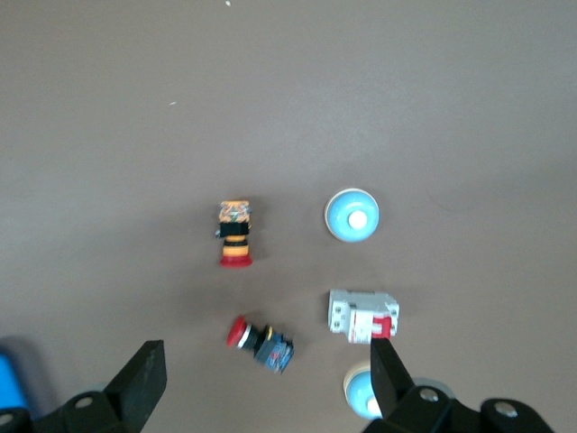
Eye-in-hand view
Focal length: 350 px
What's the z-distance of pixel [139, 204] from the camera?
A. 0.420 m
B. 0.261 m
A

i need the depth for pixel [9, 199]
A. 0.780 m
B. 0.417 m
B

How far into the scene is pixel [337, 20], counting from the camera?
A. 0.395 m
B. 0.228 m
A

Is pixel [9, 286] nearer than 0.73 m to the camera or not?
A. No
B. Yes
B

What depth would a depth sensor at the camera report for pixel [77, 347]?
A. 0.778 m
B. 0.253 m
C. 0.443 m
C

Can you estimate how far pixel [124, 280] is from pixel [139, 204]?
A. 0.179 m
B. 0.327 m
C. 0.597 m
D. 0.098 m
D

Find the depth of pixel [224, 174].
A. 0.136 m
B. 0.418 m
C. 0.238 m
B

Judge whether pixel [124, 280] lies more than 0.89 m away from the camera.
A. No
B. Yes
A

